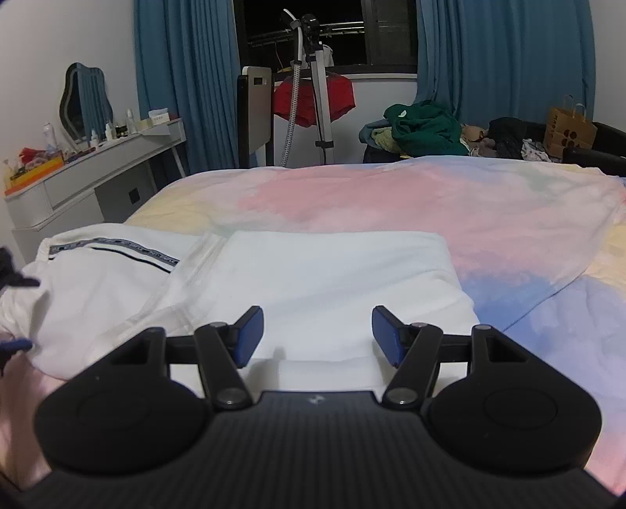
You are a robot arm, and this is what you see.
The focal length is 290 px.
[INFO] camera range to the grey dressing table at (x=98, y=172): 108.0 cm
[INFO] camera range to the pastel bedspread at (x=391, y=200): 51.1 cm
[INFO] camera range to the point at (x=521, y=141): 113.3 cm
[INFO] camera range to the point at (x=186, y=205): 54.4 cm
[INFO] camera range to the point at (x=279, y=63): 211.5 cm
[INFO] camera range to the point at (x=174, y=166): 188.0 cm
